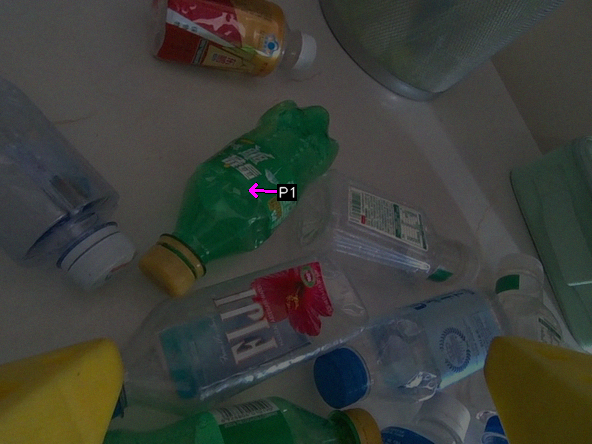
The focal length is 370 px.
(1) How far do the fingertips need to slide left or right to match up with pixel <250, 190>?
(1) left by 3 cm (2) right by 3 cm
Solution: 1
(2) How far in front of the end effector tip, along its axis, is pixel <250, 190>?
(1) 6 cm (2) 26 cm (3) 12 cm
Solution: 3
